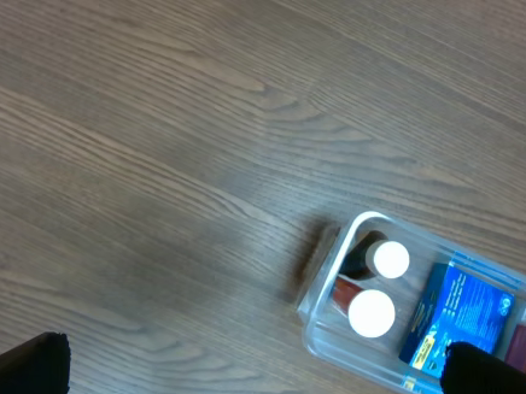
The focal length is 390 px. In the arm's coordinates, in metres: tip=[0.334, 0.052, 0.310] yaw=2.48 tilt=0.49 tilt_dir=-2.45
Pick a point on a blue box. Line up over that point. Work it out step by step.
Blue box: pixel (460, 306)
Spot straight below the gripper: (219, 255)
Error right in the image ≈ 0.244 m
Error up in the image ≈ -0.048 m
Image right, in the arm's axes = (cos(yaw), sin(yaw)) = (cos(2.48), sin(2.48)) = (-0.789, 0.614)
Image up, in the arm's axes = (-sin(yaw), cos(yaw)) = (-0.614, -0.789)
Move = error right * image right + error up * image up = 0.244 * (-0.789, 0.614) + (-0.048) * (-0.614, -0.789) = (-0.163, 0.188) m
New position = tip + move = (0.334, 0.052) + (-0.163, 0.188) = (0.171, 0.240) m
Distance to move = sqrt((-0.163)^2 + 0.188^2) = 0.249 m
Lined up before the move (within 0.02 m)? 0.249 >= 0.02, so no
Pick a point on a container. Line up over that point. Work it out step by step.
Container: pixel (316, 300)
Spot straight below the gripper: (219, 255)
Error right in the image ≈ 0.078 m
Error up in the image ≈ -0.030 m
Image right, in the arm's axes = (cos(yaw), sin(yaw)) = (cos(2.48), sin(2.48)) = (-0.789, 0.614)
Image up, in the arm's axes = (-sin(yaw), cos(yaw)) = (-0.614, -0.789)
Move = error right * image right + error up * image up = 0.078 * (-0.789, 0.614) + (-0.030) * (-0.614, -0.789) = (-0.043, 0.072) m
New position = tip + move = (0.334, 0.052) + (-0.043, 0.072) = (0.291, 0.124) m
Distance to move = sqrt((-0.043)^2 + 0.072^2) = 0.084 m
Lined up before the move (within 0.02 m)? 0.084 >= 0.02, so no
